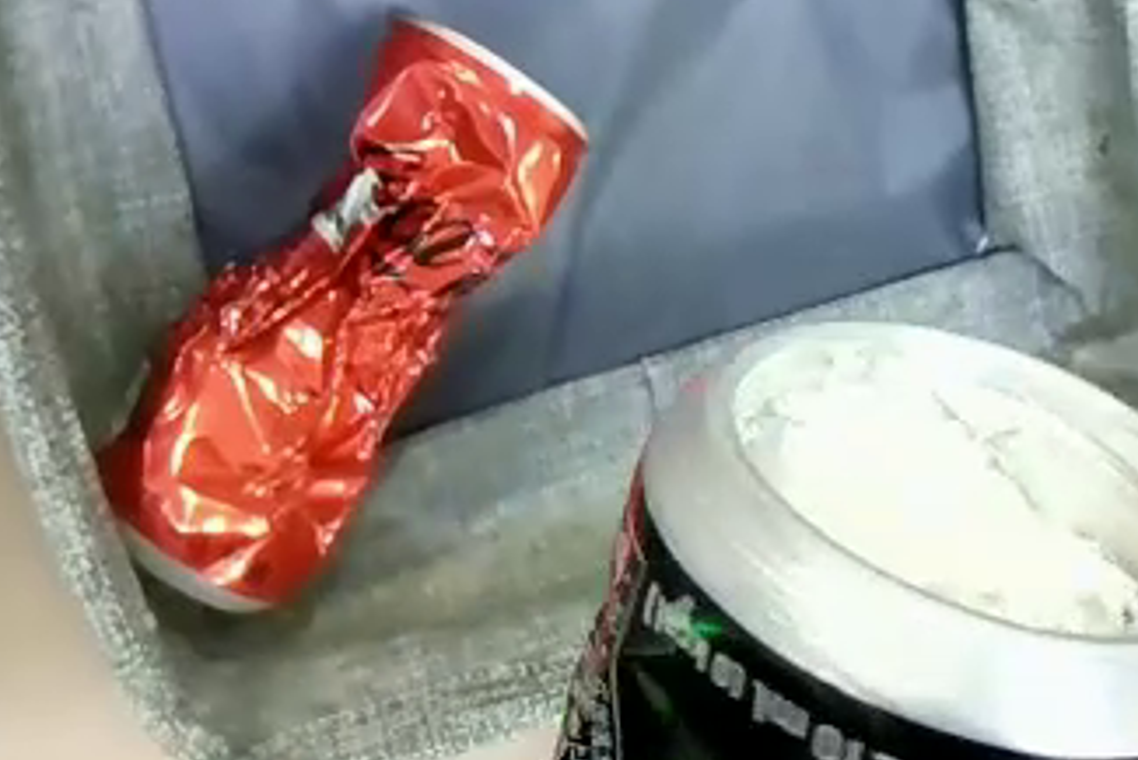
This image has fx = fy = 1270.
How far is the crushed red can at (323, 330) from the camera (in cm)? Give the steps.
Actual span ≈ 12.5 cm
Opposite edges: (161, 577), (503, 59)
Span in pixels = √((503 − 161)² + (577 − 59)²) = 621 px
Depth = focal length × actual span ÷ span in pixels = 1270 × 12.5 ÷ 621 = 25.6 cm
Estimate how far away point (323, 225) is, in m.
0.251
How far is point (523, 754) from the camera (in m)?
0.365
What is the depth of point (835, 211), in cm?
33.8
